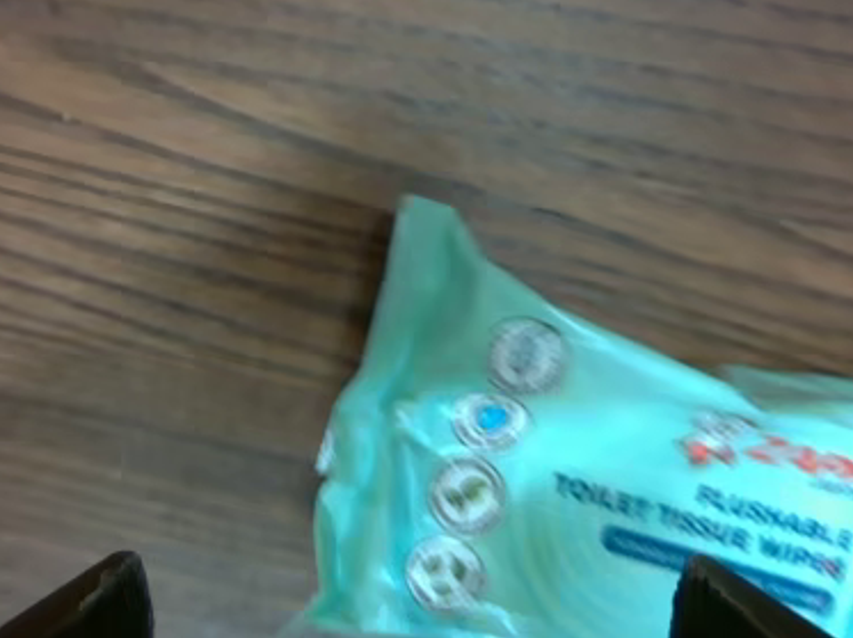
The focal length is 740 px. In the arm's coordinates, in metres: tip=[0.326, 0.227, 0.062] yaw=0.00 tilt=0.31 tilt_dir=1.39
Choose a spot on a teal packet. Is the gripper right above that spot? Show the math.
Teal packet: pixel (543, 463)
Spot straight below the gripper: (394, 478)
Error right in the picture ≈ 0.028 m
Error up in the picture ≈ 0.002 m
Picture right, in the arm's axes = (cos(yaw), sin(yaw)) = (cos(0.00), sin(0.00)) = (1.000, 0.000)
Picture up, in the arm's axes = (-sin(yaw), cos(yaw)) = (0.000, 1.000)
Move = error right × picture right + error up × picture up = 0.028 × (1.000, 0.000) + 0.002 × (0.000, 1.000) = (0.028, 0.002) m
Goal = tip + move = (0.326, 0.227) + (0.028, 0.002) = (0.354, 0.229) m
Distance to move = √(0.028² + 0.002²) = 0.028 m
Lined up (within 0.02 m)? 0.028 ≥ 0.02, so no
